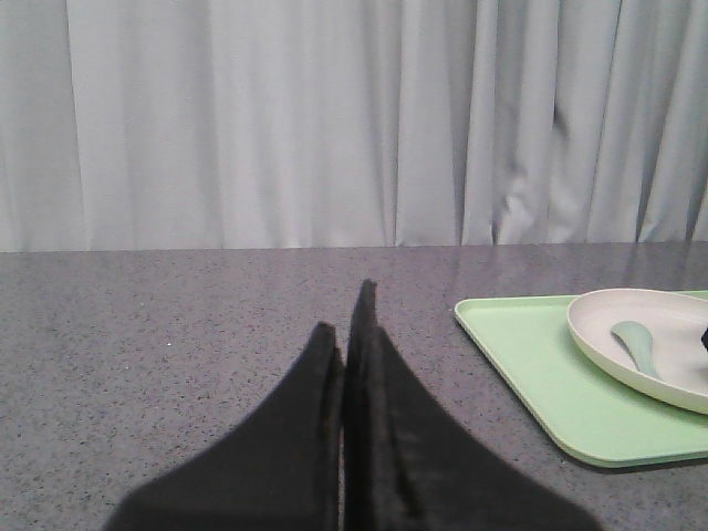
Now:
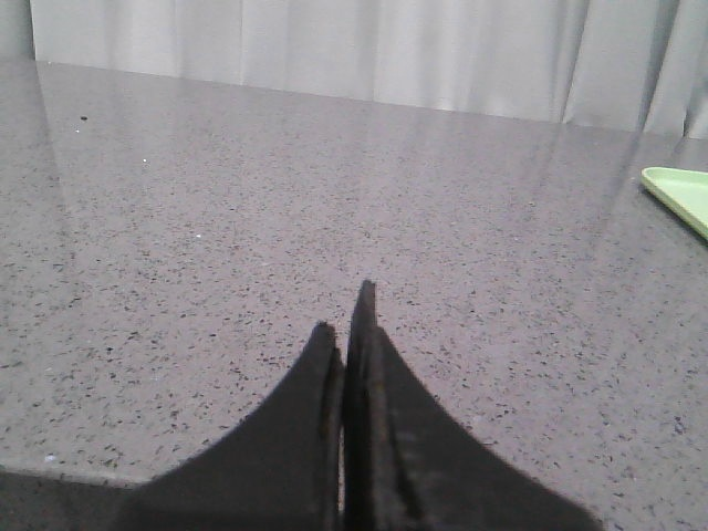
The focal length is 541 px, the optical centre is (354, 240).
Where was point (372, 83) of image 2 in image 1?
[221, 231]
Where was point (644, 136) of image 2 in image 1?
[462, 250]
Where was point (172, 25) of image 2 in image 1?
[7, 201]
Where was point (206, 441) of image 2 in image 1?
out of view
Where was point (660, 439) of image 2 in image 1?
out of view
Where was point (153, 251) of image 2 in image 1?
out of view
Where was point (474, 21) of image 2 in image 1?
[305, 171]
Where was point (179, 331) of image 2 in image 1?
out of view
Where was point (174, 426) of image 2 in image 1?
out of view
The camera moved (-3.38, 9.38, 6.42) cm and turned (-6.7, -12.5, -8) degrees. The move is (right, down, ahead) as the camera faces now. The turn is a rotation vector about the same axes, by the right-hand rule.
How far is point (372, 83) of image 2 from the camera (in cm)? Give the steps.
Same point in image 1: (221, 231)
Lens distortion: small
With the camera's turn undone = (221, 231) rotated by (6.7, 12.5, 8) degrees = (348, 158)
Disparity in y = 158 − 83 = 75 px
Pixels from centre = 158 − 240 = -82 px
Depth = (focal length × move down − pixels from centre × move ahead) / disparity = (541 × 9.38 − (-82) × 6.42) / 75 = (5074.58 − (-526.44)) / 75 = 5601.02 / 75 = 74.7 cm
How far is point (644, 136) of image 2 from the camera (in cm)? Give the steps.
Same point in image 1: (462, 250)
Lens distortion: small
With the camera's turn undone = (462, 250) rotated by (6.7, 12.5, 8) degrees = (595, 210)
Disparity in y = 210 − 136 = 74 px
Pixels from centre = 210 − 240 = -30 px
Depth = (focal length × move down − pixels from centre × move ahead) / disparity = (541 × 9.38 − (-30) × 6.42) / 74 = (5074.58 − (-192.6)) / 74 = 5267.18 / 74 = 71.2 cm
